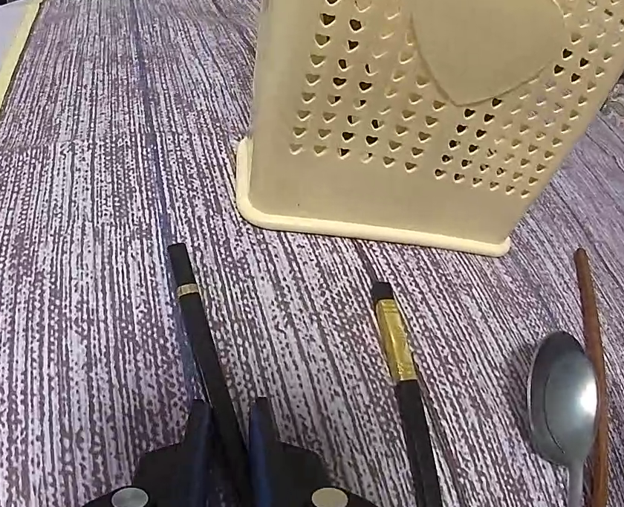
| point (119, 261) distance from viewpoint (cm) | 15.1 |
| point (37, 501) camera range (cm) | 9.1 |
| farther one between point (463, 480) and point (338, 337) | point (338, 337) |
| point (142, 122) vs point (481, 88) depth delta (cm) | 7.1 |
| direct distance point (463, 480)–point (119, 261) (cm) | 13.9 |
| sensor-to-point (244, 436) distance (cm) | 12.1 |
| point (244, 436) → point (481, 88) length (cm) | 13.3 |
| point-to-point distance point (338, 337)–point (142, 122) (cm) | 14.4 |
